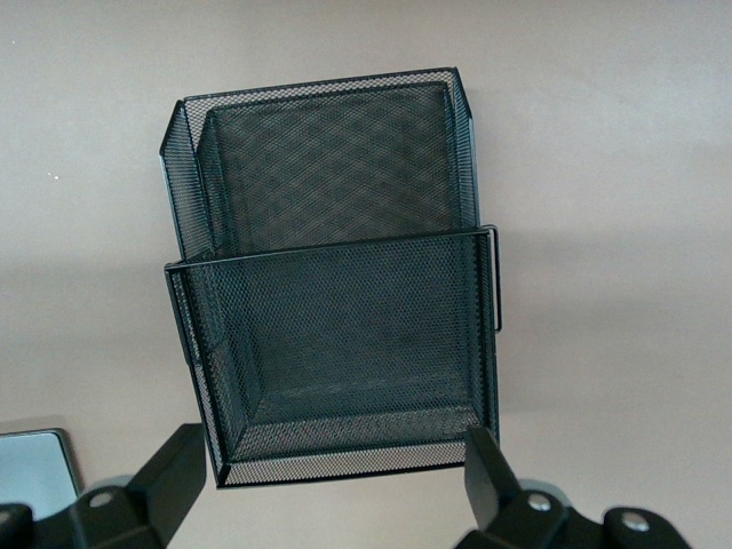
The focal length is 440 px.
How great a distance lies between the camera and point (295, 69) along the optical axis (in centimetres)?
44.6

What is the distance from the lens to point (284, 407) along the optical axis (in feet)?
1.636

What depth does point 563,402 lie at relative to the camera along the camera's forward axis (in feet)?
1.726

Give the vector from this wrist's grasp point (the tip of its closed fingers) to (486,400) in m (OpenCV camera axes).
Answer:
(0.113, 0.048, 0.219)

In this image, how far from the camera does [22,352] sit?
51.4 cm

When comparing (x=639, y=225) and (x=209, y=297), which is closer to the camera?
(x=209, y=297)

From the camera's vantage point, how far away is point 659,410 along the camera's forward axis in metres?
0.528

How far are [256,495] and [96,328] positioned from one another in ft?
0.919

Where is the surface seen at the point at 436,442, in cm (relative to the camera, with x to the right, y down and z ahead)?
(6.1, 15.0, 40.0)

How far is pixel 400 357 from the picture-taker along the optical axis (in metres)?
0.508

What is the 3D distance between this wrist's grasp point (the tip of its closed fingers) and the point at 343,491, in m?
0.439

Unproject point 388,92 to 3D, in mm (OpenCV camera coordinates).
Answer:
(20, -187, 448)

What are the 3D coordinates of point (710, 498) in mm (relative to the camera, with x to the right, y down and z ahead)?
(432, 280, 554)

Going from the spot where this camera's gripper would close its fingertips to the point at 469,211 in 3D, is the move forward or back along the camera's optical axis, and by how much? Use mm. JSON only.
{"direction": "forward", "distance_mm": 220}

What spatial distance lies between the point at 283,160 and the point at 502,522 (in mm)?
424

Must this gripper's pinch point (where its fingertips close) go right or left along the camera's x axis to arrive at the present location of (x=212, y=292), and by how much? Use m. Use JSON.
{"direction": "left", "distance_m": 0.128}

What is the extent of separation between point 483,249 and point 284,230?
22.9cm

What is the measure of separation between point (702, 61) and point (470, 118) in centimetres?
29.9

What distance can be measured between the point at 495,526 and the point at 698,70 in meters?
0.534

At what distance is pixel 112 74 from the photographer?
1.465ft

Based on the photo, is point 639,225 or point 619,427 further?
point 619,427

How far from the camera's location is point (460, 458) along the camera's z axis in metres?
0.378

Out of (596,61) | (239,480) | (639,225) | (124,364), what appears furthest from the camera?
(124,364)

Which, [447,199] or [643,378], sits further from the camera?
[643,378]

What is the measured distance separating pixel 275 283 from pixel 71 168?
0.810 feet

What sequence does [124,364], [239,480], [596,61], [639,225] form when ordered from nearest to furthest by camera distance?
[239,480] → [596,61] → [639,225] → [124,364]

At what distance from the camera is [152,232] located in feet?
1.581
